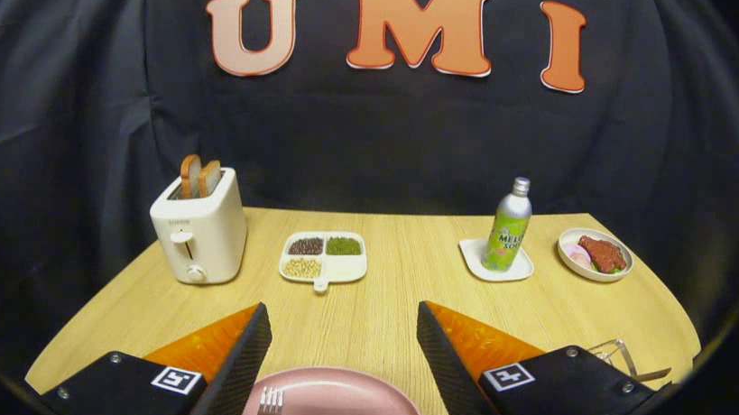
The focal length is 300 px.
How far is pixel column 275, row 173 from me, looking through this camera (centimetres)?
81.9 centimetres.

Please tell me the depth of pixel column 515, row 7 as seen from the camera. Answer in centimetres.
Roughly 49.4 centimetres from the viewpoint.

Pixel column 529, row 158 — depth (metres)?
Roughly 0.722 metres from the viewpoint.

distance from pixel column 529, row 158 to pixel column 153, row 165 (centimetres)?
I'd say 113.9 centimetres.

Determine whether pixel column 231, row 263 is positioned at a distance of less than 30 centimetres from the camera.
No.

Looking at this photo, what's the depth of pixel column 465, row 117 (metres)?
That's 0.680 metres.

